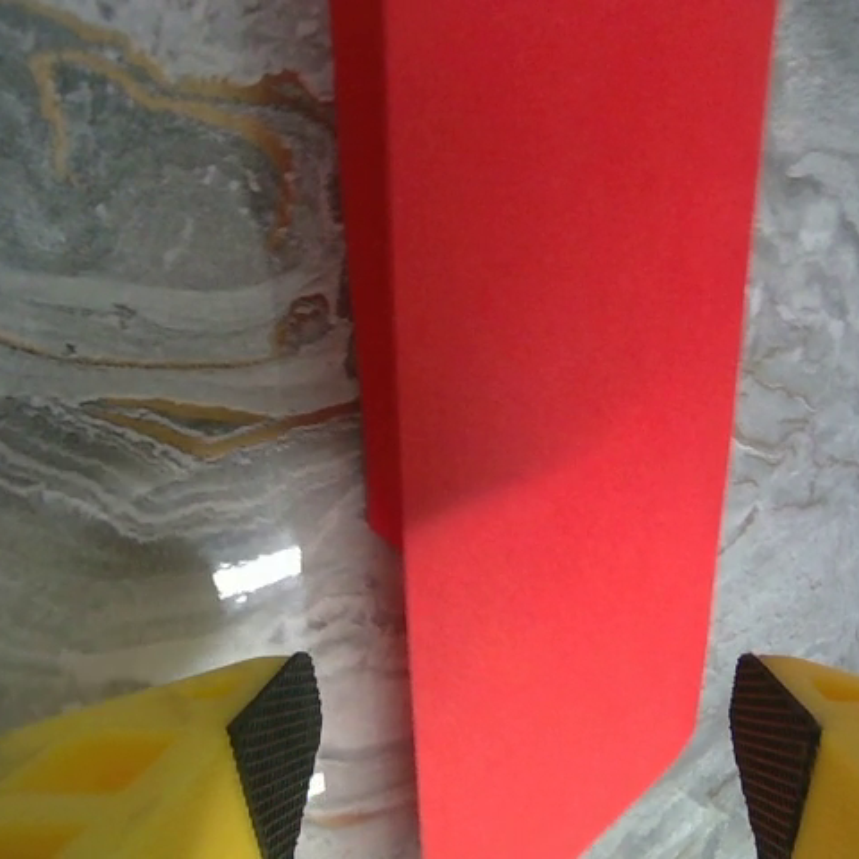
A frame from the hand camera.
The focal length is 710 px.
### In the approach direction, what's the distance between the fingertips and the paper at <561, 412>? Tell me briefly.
The paper at <561, 412> is 3.9cm ahead.

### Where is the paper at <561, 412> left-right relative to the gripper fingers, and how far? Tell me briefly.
Should be 0.6cm to the right.

